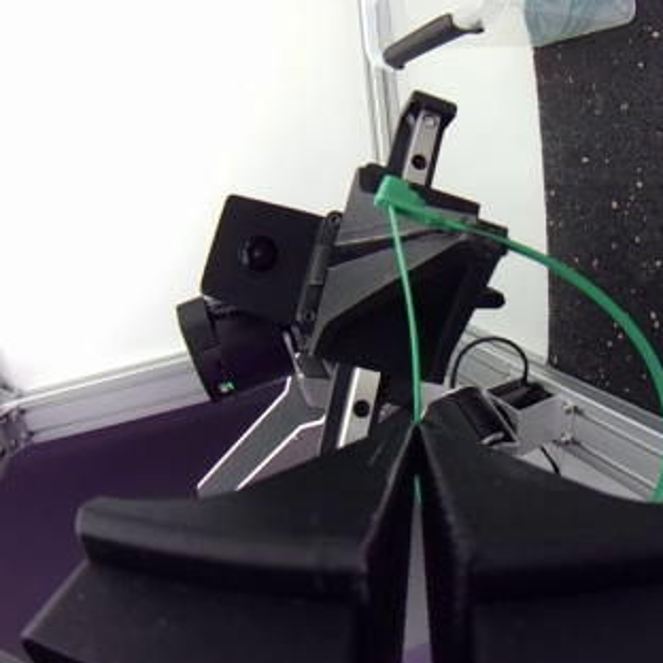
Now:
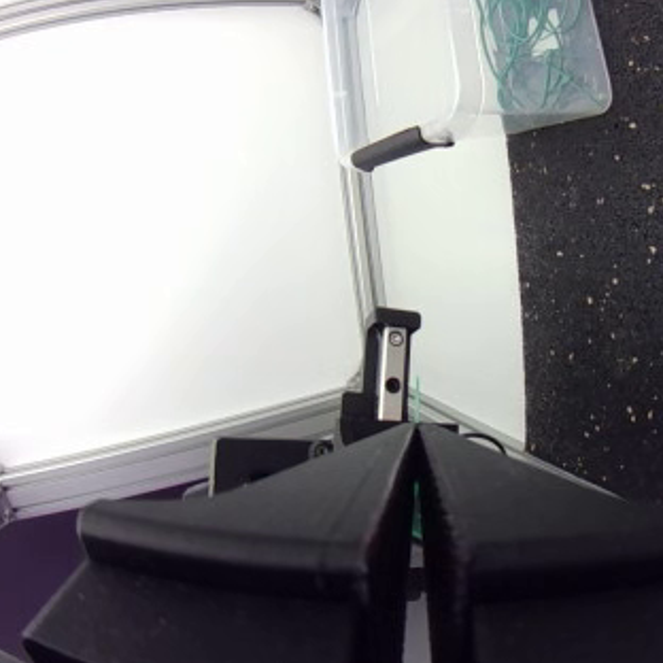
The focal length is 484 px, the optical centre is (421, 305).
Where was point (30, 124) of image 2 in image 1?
[58, 51]
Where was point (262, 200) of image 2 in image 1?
[289, 121]
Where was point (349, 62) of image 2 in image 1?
out of view
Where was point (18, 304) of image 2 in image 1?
[41, 226]
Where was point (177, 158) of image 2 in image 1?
[205, 79]
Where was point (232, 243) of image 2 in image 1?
[258, 162]
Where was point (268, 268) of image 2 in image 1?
[294, 187]
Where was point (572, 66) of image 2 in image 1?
out of view
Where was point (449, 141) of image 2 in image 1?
[479, 27]
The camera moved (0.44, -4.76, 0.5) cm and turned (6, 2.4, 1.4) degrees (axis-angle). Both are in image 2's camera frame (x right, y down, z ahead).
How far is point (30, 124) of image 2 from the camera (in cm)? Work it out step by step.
Match in image 1: (58, 51)
Lens distortion: too large to triangulate
Estimated depth ≈ 50.8 cm
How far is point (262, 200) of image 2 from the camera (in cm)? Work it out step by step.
Match in image 1: (289, 121)
Lens distortion: too large to triangulate
Estimated depth ≈ 72.7 cm
